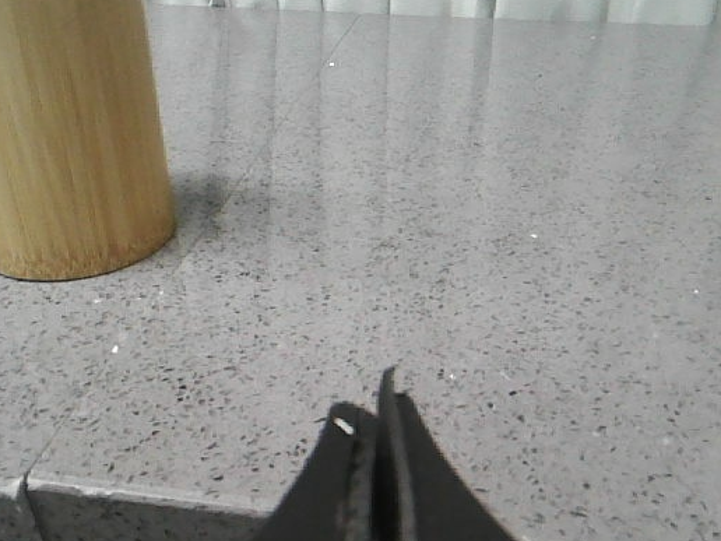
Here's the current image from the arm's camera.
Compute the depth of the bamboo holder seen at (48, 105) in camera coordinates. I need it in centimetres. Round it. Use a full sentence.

From the look of it, the bamboo holder seen at (48, 105) is 24 centimetres from the camera.

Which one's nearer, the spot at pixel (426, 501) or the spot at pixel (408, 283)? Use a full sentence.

Of the spot at pixel (426, 501) and the spot at pixel (408, 283), the one in front from the camera's view is the spot at pixel (426, 501).

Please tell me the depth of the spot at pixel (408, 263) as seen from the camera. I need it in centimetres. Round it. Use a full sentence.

The camera is separated from the spot at pixel (408, 263) by 29 centimetres.

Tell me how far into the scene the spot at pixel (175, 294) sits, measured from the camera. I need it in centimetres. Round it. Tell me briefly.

The depth of the spot at pixel (175, 294) is 27 centimetres.

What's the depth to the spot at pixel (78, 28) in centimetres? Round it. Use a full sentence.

The distance between the lens and the spot at pixel (78, 28) is 23 centimetres.

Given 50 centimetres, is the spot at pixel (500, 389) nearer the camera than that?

Yes

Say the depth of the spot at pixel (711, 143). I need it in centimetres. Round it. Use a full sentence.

The camera sees the spot at pixel (711, 143) at a depth of 41 centimetres.

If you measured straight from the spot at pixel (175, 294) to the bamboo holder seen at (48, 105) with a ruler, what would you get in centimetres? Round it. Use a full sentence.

The segment joining the spot at pixel (175, 294) and the bamboo holder seen at (48, 105) has a length of 8 centimetres.

